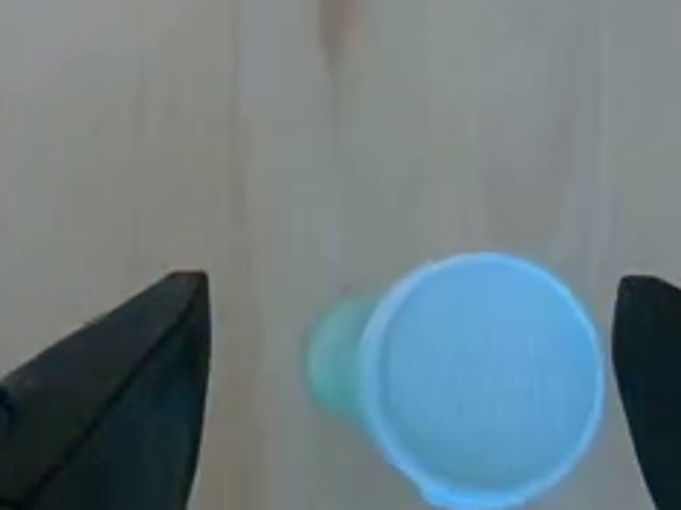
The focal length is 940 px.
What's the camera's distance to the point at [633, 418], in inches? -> 4.1 inches
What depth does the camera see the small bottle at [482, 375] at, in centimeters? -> 9.7 centimeters
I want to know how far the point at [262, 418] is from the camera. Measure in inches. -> 6.2 inches
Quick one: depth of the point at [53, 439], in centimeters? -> 6.8 centimeters
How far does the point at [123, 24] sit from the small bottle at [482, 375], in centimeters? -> 9.6 centimeters
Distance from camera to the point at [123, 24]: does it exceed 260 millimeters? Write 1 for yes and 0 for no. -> 0
